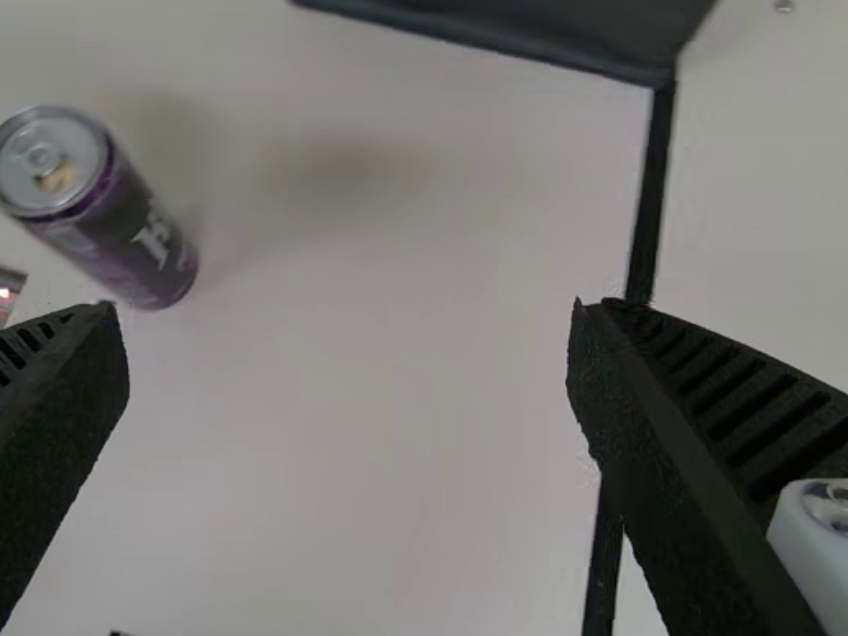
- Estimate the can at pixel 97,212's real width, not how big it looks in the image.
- ~2.1 in.
